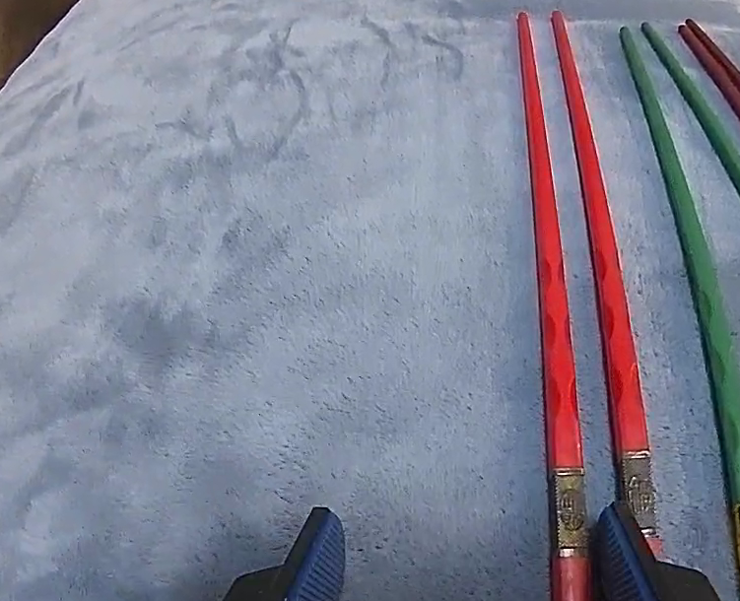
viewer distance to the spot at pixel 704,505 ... 11.5 cm
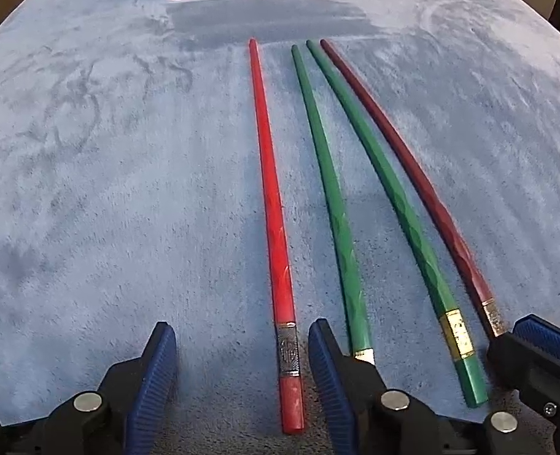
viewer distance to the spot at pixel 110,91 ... 21.4 cm
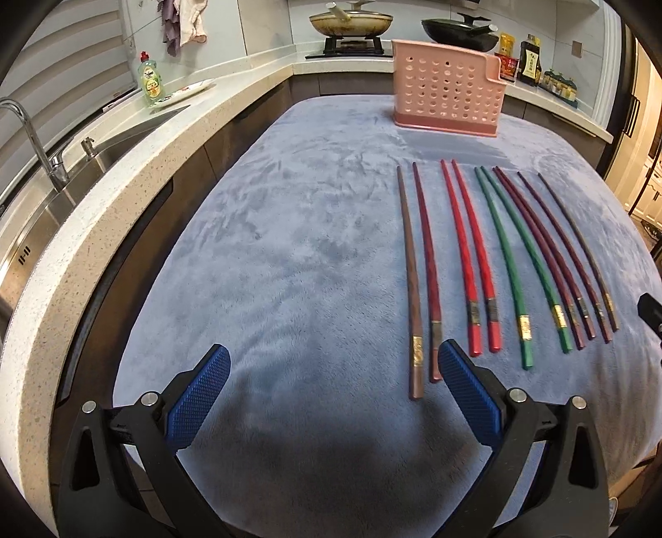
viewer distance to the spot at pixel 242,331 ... 16.6 cm
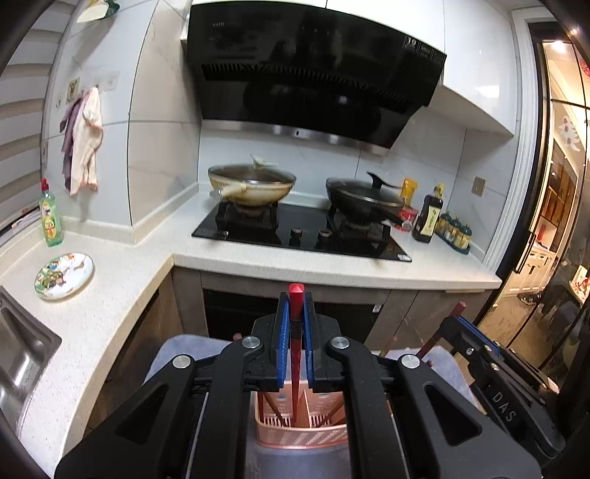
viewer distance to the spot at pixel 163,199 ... 72.6 cm
